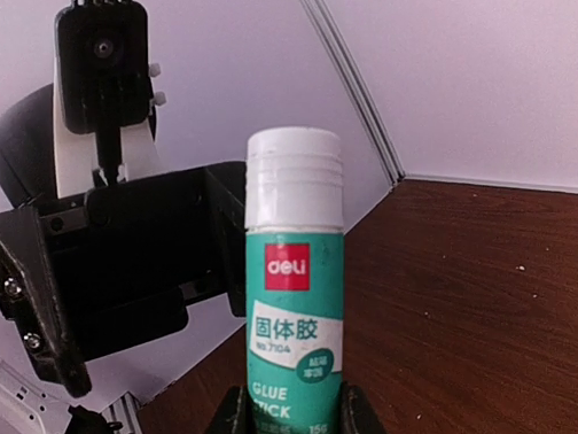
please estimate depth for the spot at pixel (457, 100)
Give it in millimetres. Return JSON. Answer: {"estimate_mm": 618}
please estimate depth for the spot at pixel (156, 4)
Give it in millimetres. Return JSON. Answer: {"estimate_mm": 558}
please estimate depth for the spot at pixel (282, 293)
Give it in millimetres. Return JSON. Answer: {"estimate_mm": 82}
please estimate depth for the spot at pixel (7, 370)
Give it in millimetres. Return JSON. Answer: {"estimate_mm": 340}
